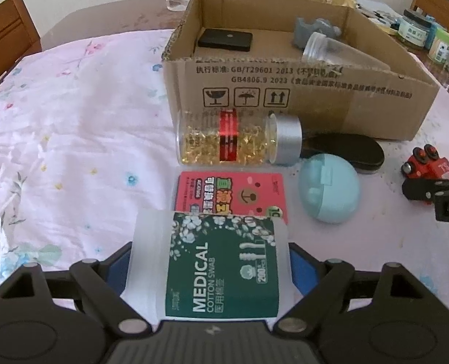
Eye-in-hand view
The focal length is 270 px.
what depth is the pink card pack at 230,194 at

About 0.190 meters.

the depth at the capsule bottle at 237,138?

About 0.186 meters.

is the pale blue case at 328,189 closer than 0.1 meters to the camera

No.

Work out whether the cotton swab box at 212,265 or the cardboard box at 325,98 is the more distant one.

The cardboard box.

